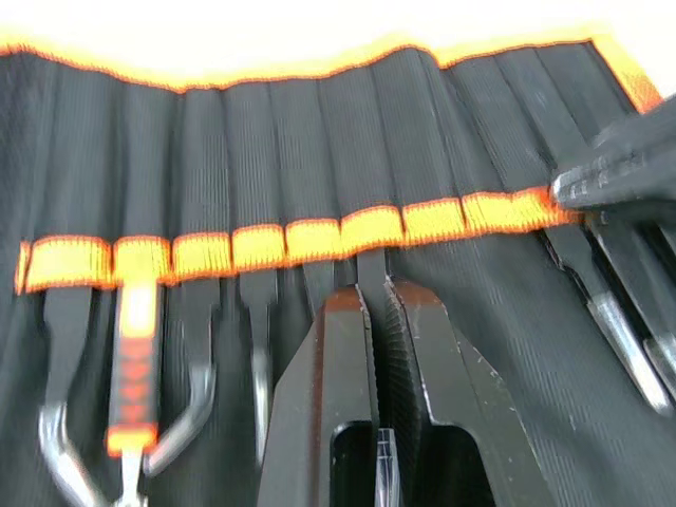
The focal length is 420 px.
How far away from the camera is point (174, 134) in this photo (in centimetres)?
12.3

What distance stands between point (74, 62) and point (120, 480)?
0.12m

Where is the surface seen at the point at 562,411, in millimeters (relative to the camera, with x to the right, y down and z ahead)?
(50, 36, 92)

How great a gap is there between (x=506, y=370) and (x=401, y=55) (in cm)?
9.8

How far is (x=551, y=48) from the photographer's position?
0.454 ft

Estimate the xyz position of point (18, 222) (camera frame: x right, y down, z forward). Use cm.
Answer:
(-8.1, -0.7, 10.5)

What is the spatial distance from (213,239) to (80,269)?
3.1 centimetres

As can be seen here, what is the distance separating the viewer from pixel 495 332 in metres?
0.10

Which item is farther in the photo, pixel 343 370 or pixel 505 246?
pixel 505 246

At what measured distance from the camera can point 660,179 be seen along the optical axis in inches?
3.74

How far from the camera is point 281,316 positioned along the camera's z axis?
0.10 metres

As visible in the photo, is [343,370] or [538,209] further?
[538,209]

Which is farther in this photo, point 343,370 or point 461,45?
point 461,45

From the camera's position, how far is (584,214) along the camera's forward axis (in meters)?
0.11

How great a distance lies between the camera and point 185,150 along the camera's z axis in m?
0.12

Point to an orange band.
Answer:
(265, 246)

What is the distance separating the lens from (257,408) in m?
0.09

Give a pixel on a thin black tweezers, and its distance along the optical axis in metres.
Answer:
[370,273], 0.102 metres

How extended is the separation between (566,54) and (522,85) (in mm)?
23
